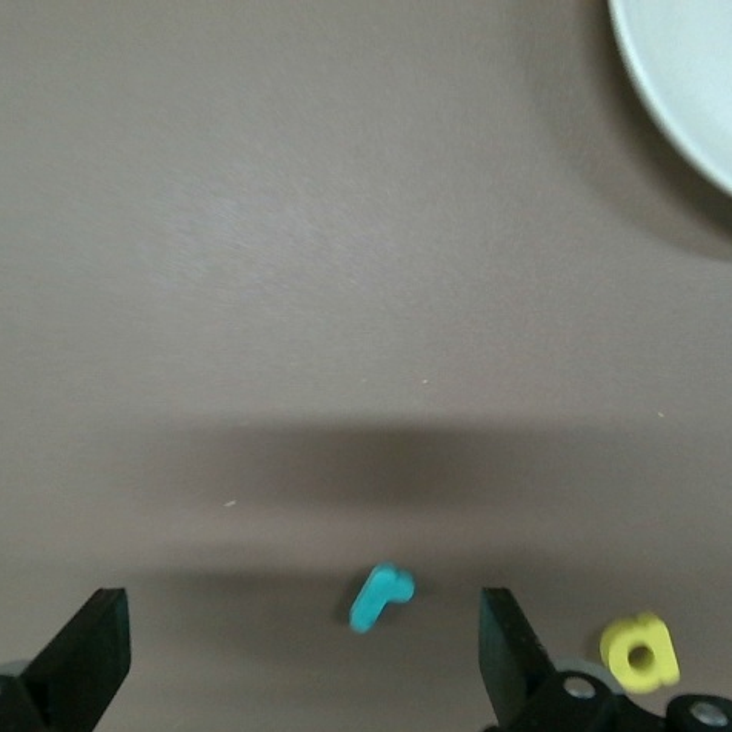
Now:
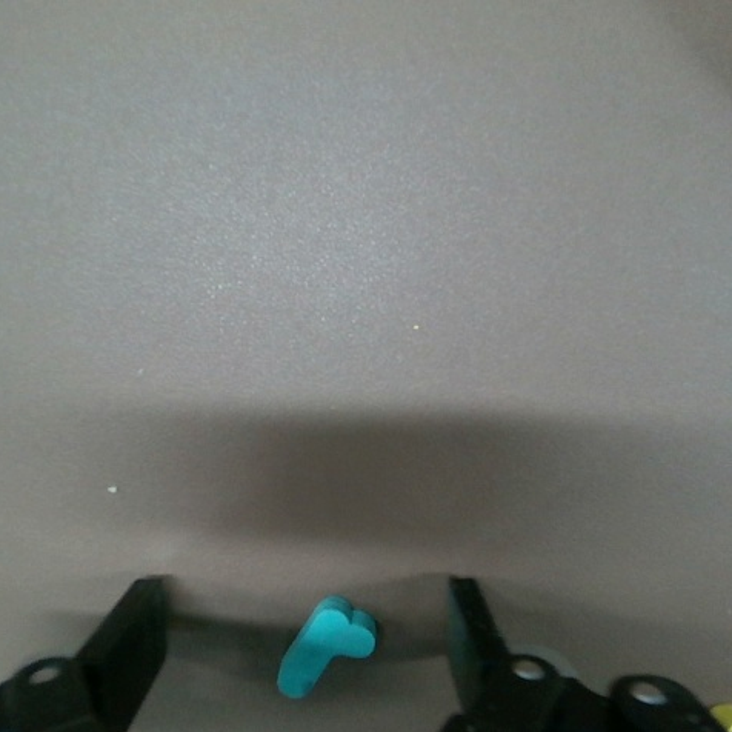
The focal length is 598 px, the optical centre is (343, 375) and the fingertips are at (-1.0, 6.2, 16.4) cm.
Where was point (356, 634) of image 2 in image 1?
[401, 586]
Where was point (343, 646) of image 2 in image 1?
[393, 594]
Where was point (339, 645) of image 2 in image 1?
[390, 594]
